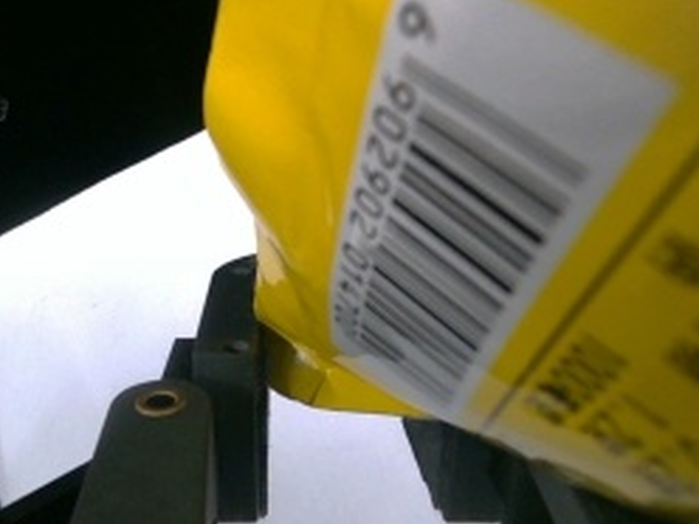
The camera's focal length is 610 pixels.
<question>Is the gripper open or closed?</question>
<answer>The gripper is open, with its two jaws apart.</answer>
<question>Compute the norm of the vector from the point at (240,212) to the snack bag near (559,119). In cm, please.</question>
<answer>About 28 cm.</answer>
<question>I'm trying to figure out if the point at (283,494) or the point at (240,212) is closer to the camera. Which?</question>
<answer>The point at (283,494).</answer>
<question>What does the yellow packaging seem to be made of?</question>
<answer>Thin, shiny plastic film</answer>
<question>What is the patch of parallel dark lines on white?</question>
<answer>It is a barcode printed on the packaging.</answer>
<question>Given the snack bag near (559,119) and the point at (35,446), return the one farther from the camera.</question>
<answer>The point at (35,446).</answer>
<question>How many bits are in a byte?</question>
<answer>Eight bits</answer>
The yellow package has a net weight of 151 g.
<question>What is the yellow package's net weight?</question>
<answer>The yellow package's net weight is 151 g.</answer>
